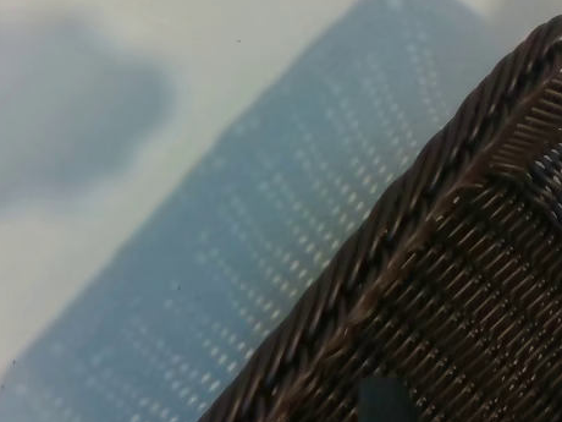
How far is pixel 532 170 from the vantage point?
1.046ft

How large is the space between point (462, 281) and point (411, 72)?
0.371 feet

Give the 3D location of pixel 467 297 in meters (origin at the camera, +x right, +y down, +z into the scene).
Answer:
(0.093, 0.043, 0.316)

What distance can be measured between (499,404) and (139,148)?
0.216 meters

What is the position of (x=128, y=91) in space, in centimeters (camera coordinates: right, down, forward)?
(-7.3, -5.8, 30.6)

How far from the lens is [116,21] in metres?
0.310

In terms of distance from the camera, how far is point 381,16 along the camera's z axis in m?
0.338

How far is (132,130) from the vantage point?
30.4cm

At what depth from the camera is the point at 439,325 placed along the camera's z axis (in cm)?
31.1

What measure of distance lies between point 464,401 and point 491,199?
10.1cm

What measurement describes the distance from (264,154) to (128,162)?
2.62 inches

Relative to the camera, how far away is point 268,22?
0.325m

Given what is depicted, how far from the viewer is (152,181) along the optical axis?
11.91 inches

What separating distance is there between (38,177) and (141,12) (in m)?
0.096

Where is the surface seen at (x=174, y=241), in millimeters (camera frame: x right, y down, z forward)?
(-51, 14, 301)

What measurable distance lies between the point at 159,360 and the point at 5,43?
0.531ft

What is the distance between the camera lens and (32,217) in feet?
0.938

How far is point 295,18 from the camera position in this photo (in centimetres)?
32.9
